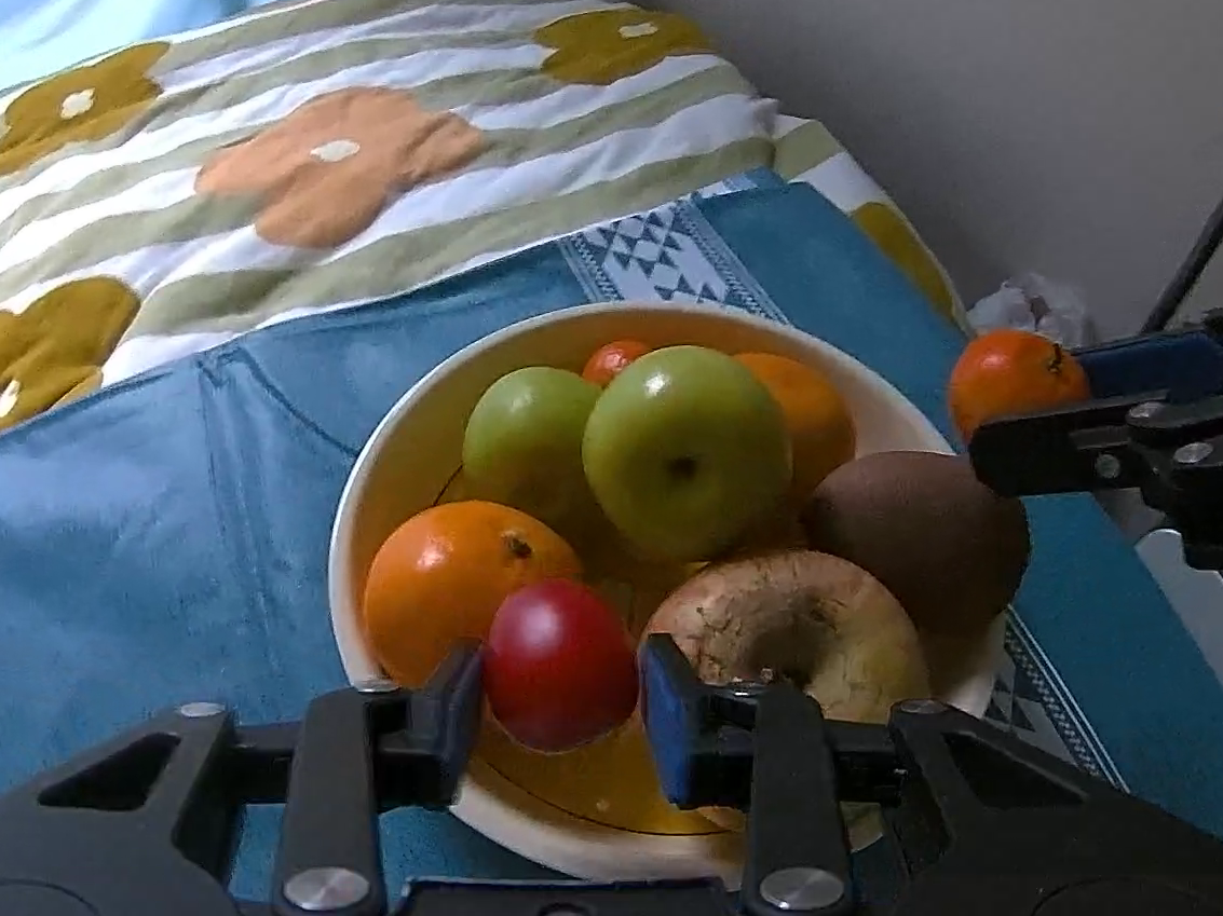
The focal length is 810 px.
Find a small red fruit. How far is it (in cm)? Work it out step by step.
Pixel: (558, 660)
Edges: (551, 579), (568, 750)
Apparent span = sqrt((568 - 551)^2 + (750 - 579)^2) = 172 px
Physical span ≈ 3.2 cm
Distance = focal length * physical span / apparent span = 810 * 3.2 / 172 = 15.1 cm
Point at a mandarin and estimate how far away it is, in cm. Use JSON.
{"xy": [1010, 373], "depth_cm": 16.2}
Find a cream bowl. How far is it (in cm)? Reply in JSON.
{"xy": [406, 438], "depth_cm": 25.5}
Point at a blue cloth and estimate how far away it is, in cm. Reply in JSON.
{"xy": [38, 570], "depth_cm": 25.4}
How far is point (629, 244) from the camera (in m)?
0.361
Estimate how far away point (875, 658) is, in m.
0.171
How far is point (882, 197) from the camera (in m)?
0.683
